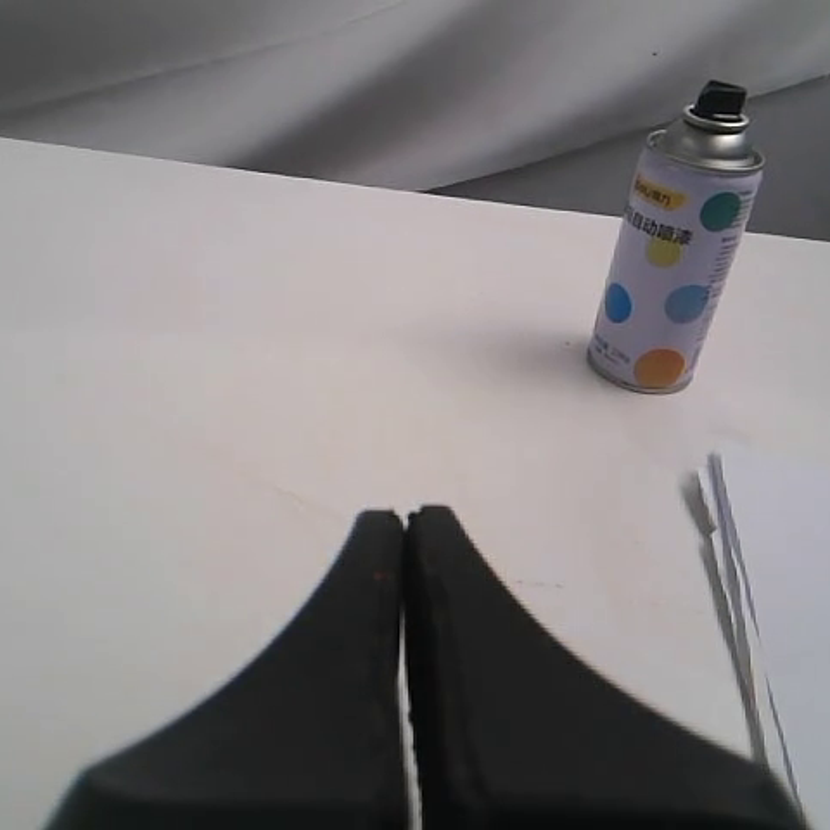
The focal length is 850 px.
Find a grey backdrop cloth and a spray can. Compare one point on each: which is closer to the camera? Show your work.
Grey backdrop cloth: pixel (393, 94), depth ~ 89.2 cm
Spray can: pixel (697, 177), depth ~ 40.8 cm
Depths: 40.8 < 89.2
Closer to the camera: spray can
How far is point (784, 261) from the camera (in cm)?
64.2
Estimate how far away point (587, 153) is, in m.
0.93
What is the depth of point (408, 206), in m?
0.67
